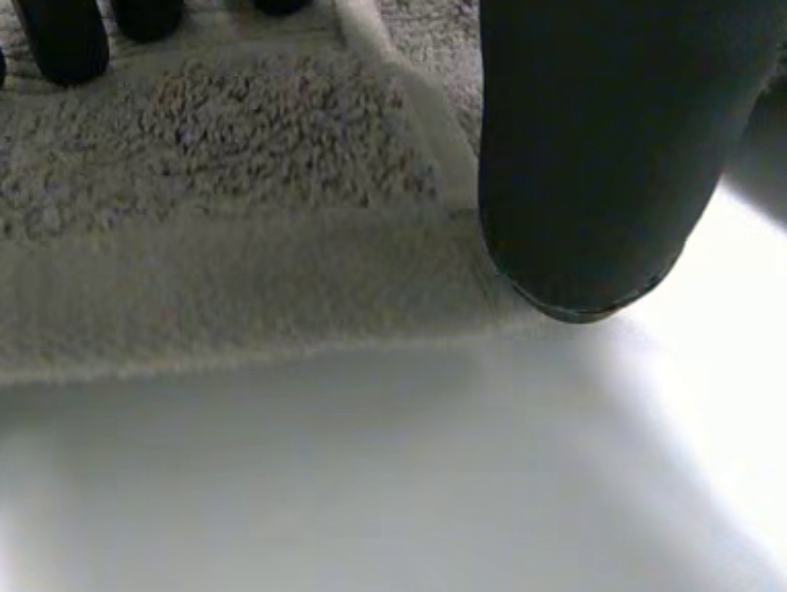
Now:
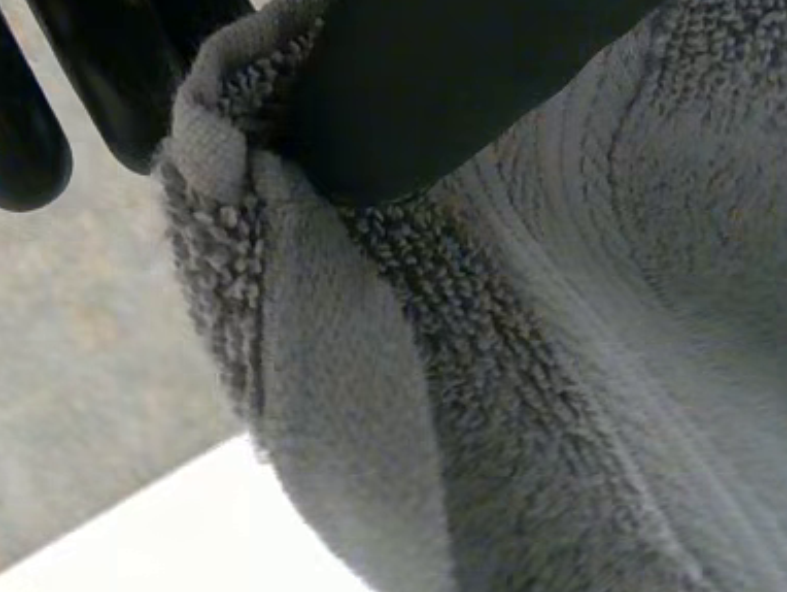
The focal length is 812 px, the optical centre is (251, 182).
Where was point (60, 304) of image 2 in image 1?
out of view
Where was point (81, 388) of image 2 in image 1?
out of view
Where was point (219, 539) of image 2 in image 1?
out of view
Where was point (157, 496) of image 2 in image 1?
out of view
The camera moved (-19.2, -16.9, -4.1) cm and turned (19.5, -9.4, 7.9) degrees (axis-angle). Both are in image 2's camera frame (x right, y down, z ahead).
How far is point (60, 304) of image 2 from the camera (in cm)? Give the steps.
Same point in image 1: out of view, so can't triangulate
Depth by eye ≈ 67.2 cm
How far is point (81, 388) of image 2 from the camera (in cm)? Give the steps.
Same point in image 1: out of view, so can't triangulate
Depth by eye ≈ 68.4 cm
